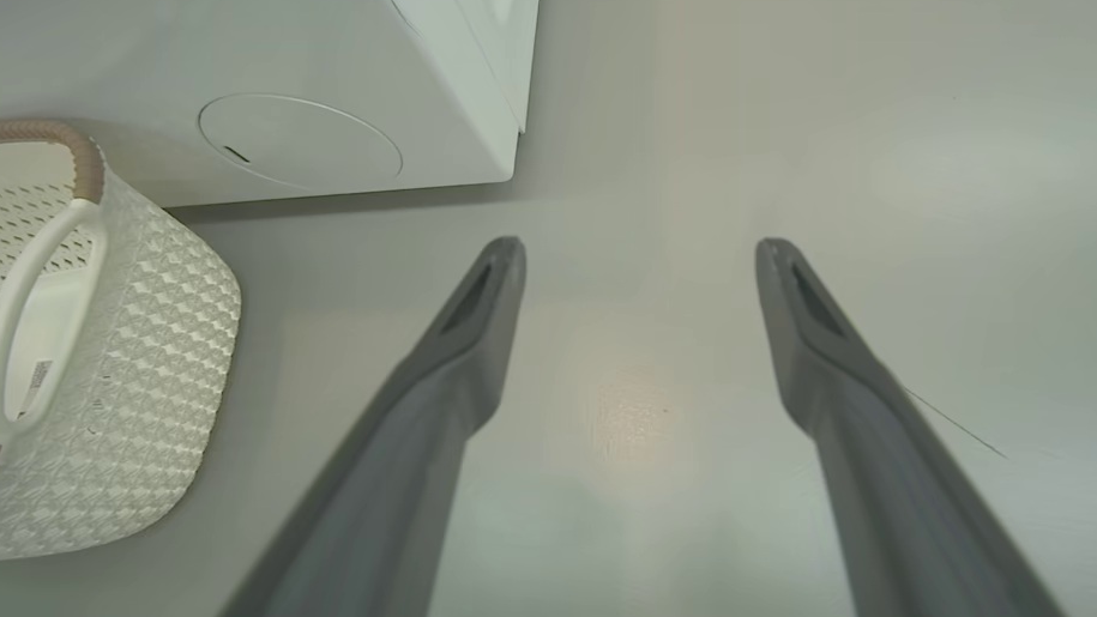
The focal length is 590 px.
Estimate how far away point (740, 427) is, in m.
0.342
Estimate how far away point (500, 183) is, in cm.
44.4
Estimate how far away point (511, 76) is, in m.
0.420
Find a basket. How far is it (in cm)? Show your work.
Location: (149, 336)
Edge pixels: (45, 122), (45, 554)
Apparent size = 554 - 122 = 432 px
Actual size ~ 23.2 cm
Distance = focal length * actual size / apparent size = 590 * 23.2 / 432 = 31.7 cm
